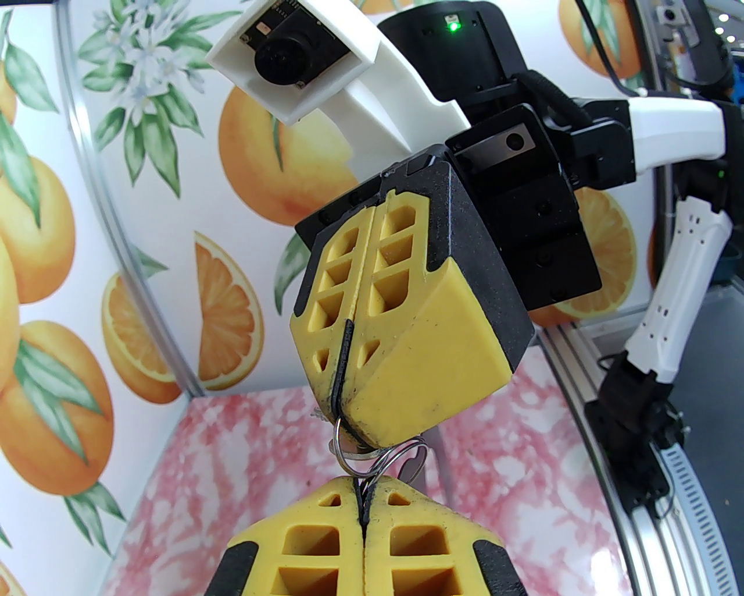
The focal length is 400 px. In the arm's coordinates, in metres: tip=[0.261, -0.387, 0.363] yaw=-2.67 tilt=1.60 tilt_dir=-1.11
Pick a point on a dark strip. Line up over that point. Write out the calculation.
Dark strip: pixel (361, 501)
Spot straight below the gripper: (342, 481)
Offset right in the picture: about 0.007 m
Offset up in the picture: about -0.013 m
Picture right, in the arm's axes = (cos(yaw), sin(yaw)) = (cos(-2.67), sin(-2.67)) = (-0.891, -0.454)
Picture up, in the arm's axes = (-sin(yaw), cos(yaw)) = (0.454, -0.891)
Move = offset right * picture right + offset up * picture up = 0.007 * (-0.891, -0.454) + (-0.013) * (0.454, -0.891) = (-0.012, 0.008) m
Goal = tip + move = (0.261, -0.387) + (-0.012, 0.008) = (0.249, -0.379) m
Distance to move = sqrt((-0.012)^2 + 0.008^2) = 0.014 m
Lined up already (within 0.02 m)? 0.014 < 0.02, so yes
